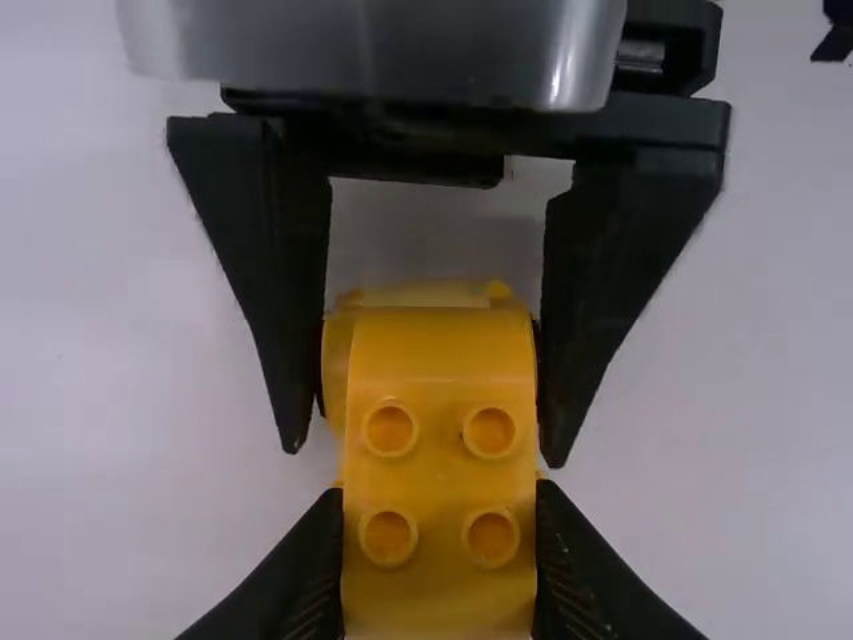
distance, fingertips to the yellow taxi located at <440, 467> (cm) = 1.6
